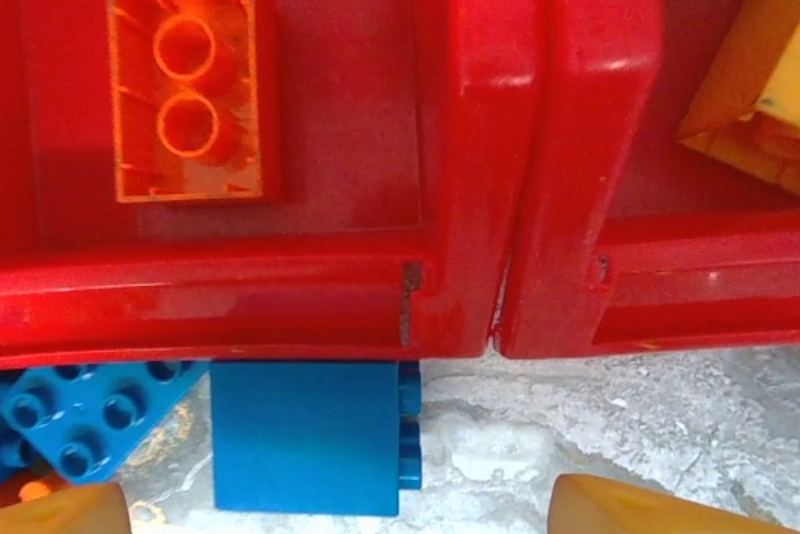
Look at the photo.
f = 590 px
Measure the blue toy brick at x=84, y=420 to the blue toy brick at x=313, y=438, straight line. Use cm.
5.7 cm or so.
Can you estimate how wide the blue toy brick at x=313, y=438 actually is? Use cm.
Around 3.1 cm, I'd say.
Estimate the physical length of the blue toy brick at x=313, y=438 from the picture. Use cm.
Best guess, 4.4 cm.
